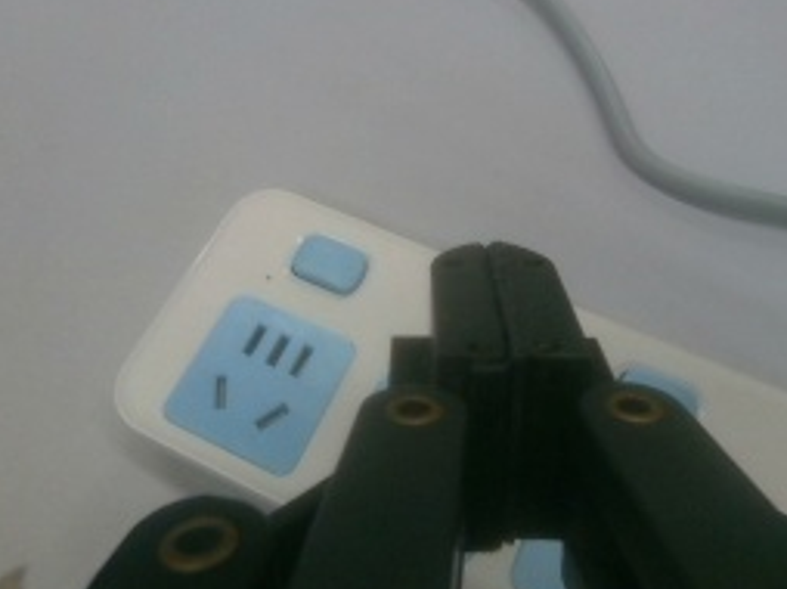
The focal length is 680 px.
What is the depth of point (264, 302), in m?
0.164
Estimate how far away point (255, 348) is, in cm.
15.9
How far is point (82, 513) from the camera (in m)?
0.169
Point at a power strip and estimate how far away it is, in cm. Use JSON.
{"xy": [268, 364], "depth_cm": 15.7}
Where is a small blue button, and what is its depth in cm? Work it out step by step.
Position in the image: (326, 265)
Opposite edges: (297, 251), (363, 278)
Span in the image = √((363 − 297)² + (278 − 251)²) = 71 px
Actual span ≈ 1.8 cm
Depth = focal length × actual span / span in the image = 680 × 1.8 / 71 = 17.2 cm
